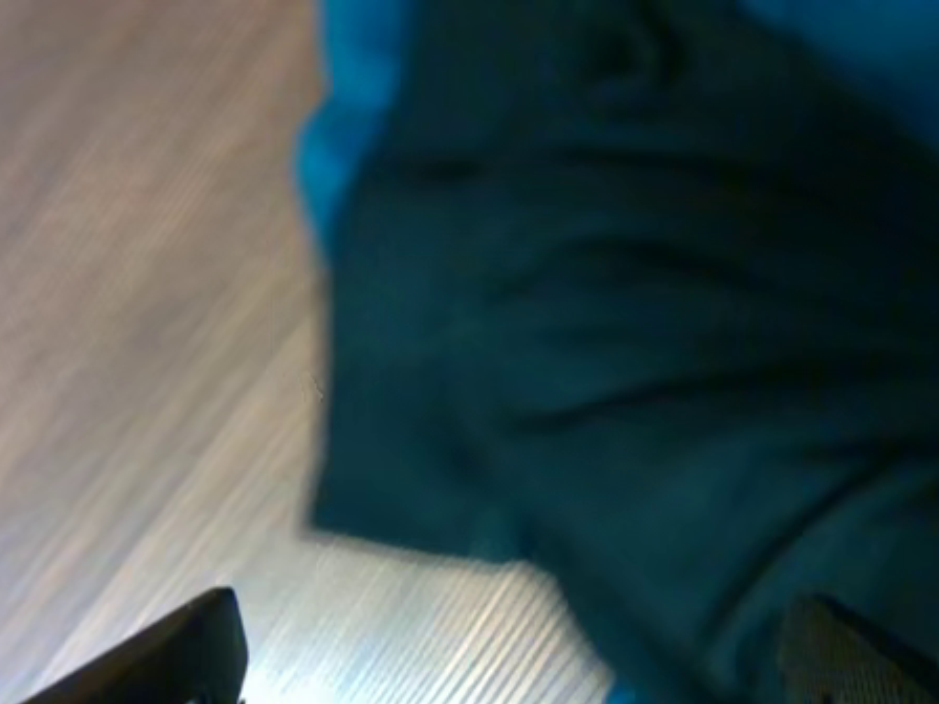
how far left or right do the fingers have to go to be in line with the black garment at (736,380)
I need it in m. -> right by 0.053 metres
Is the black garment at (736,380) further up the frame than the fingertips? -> yes
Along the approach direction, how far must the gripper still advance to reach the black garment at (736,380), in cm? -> 8.7 centimetres
